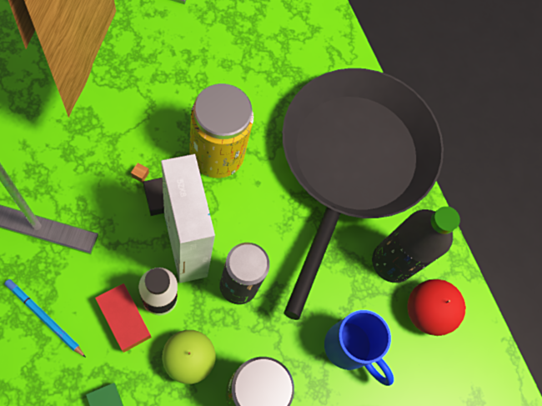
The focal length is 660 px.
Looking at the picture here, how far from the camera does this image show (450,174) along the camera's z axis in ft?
5.907

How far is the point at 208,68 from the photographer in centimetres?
101.3

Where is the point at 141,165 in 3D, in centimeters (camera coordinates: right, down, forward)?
(-18.4, -5.3, 92.7)

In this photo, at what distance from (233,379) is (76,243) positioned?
294mm

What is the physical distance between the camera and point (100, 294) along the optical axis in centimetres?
87.7

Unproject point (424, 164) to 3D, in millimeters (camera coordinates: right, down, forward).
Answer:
(229, -57, 987)

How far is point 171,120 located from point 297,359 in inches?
15.47

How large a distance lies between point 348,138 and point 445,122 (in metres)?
0.939

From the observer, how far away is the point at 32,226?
2.863ft

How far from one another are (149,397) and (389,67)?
1322 mm

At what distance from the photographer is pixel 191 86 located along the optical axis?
999 millimetres

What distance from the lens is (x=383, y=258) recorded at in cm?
89.7

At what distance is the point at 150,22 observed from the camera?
1.026 metres

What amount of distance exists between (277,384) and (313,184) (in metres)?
0.320

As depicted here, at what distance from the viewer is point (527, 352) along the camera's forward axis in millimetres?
1662

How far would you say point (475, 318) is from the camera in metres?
0.937

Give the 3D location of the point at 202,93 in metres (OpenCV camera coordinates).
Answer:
(-0.088, -0.139, 0.835)
